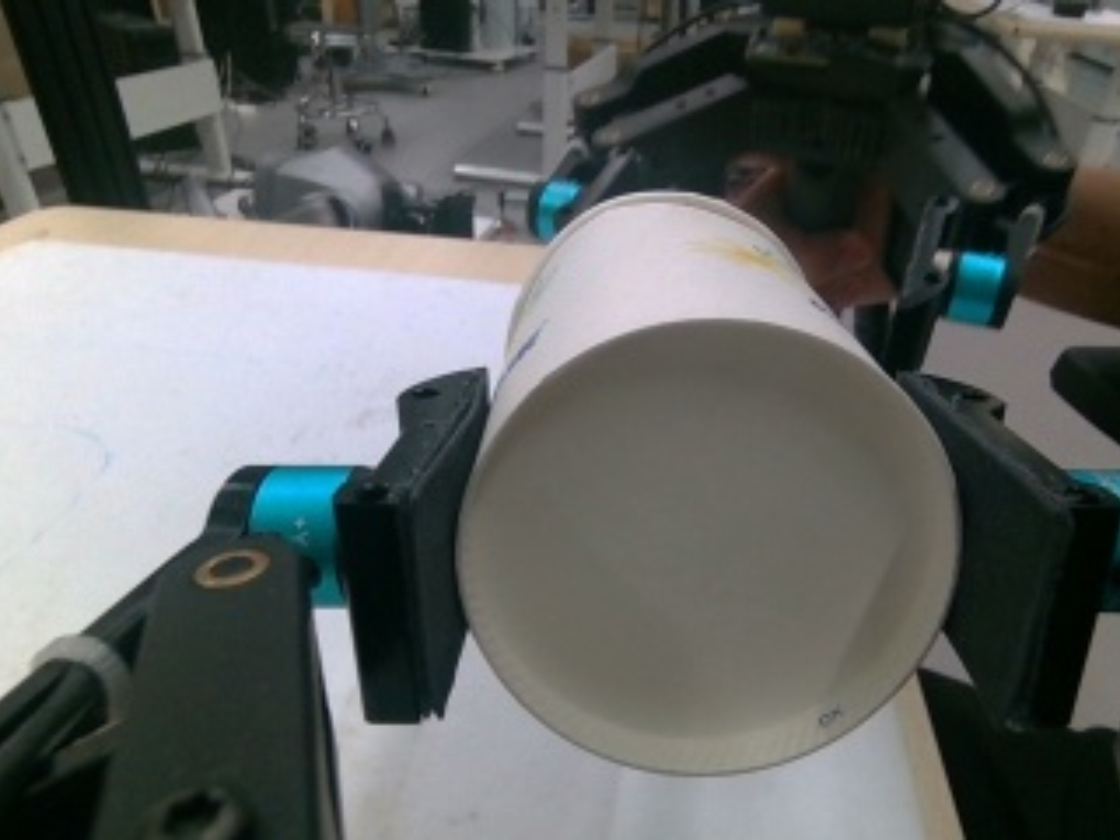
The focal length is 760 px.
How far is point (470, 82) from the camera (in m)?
4.234
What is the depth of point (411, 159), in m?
2.886
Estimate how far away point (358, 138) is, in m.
2.983
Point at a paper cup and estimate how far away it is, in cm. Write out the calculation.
Pixel: (708, 526)
Edges: (486, 434), (953, 556)
Size in the image = √((953 − 486)² + (556 − 434)²) = 483 px
Physical size ≈ 5.1 cm
Distance from the camera = focal length × physical size ÷ size in the image = 760 × 5.1 ÷ 483 = 8.0 cm
